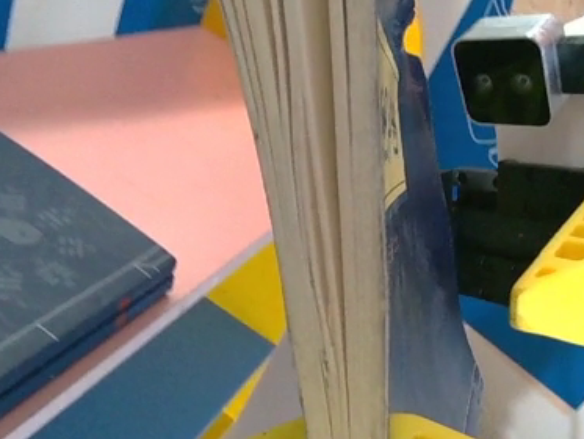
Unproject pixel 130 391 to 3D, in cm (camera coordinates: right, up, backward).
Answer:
(-13.7, -14.6, -53.9)

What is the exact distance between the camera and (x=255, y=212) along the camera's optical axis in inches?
13.84

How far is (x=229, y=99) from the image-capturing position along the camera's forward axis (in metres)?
0.46

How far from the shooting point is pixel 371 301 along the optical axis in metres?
0.06

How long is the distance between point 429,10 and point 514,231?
1.948 ft

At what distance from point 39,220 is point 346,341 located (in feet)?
0.69

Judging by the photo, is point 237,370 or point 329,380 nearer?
point 329,380

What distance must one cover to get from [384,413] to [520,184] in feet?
0.74

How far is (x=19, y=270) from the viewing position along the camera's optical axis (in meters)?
0.22

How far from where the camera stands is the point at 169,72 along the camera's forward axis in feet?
1.48

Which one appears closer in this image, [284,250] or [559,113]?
[284,250]

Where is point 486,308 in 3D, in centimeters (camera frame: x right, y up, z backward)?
(27.2, -12.4, -84.2)

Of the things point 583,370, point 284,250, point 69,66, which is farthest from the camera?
point 583,370

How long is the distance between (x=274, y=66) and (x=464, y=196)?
25.1 centimetres

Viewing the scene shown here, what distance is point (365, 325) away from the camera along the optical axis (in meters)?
0.07

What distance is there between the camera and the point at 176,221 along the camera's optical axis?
31.6cm

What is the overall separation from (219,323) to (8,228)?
42.5 centimetres

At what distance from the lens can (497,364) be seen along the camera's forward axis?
0.85 meters

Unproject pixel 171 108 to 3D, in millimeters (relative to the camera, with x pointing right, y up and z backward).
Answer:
(-77, 72, -408)

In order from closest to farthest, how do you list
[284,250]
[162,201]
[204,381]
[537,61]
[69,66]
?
[284,250] < [537,61] < [162,201] < [69,66] < [204,381]

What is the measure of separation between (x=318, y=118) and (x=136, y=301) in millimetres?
201

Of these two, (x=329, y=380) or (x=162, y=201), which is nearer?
(x=329, y=380)

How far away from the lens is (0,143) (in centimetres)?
27.4
